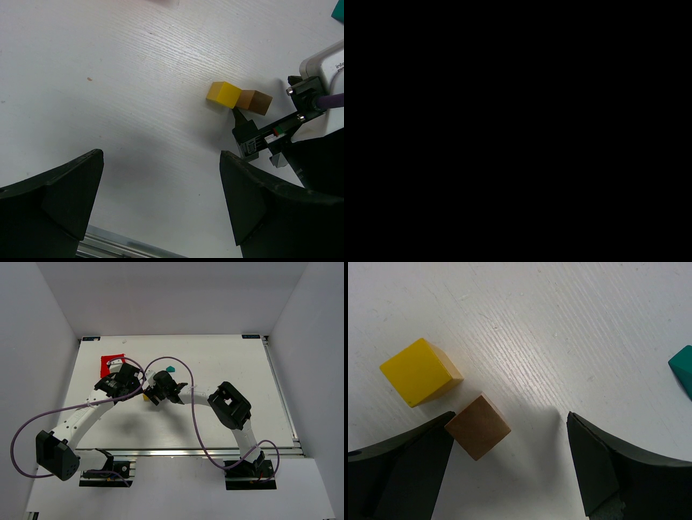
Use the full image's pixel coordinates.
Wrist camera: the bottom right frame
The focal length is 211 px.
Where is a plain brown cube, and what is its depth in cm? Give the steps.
Location: (479, 425)
Opposite edges: (459, 444), (498, 410)
Size in the image = sqrt((498 - 459)^2 + (444 - 410)^2) = 52 px
Actual size: about 2.5 cm
Depth = focal length * actual size / size in the image = 211 * 2.5 / 52 = 10.1 cm
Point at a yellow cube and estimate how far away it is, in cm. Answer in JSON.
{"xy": [420, 372], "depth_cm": 9.9}
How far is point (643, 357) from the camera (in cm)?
17.4
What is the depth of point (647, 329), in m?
0.173
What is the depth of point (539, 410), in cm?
16.1
